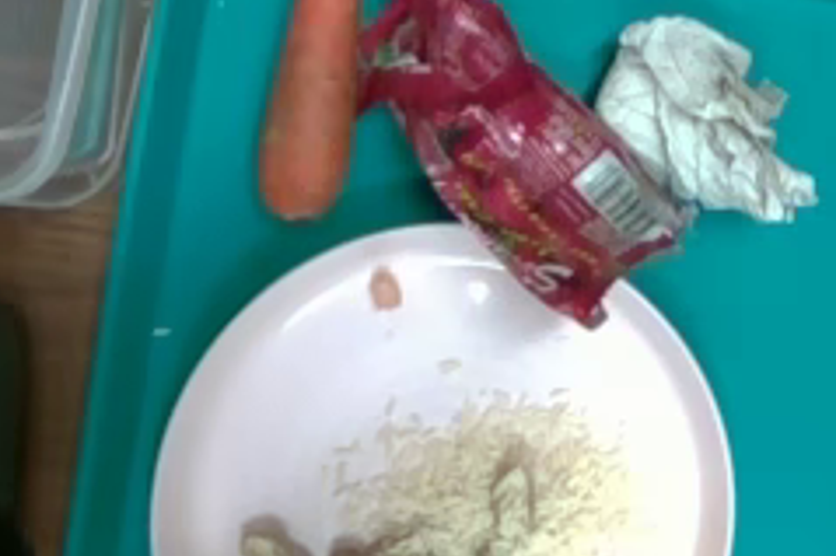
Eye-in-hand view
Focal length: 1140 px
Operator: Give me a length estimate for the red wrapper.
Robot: 11.5 cm
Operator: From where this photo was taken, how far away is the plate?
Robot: 37.5 cm
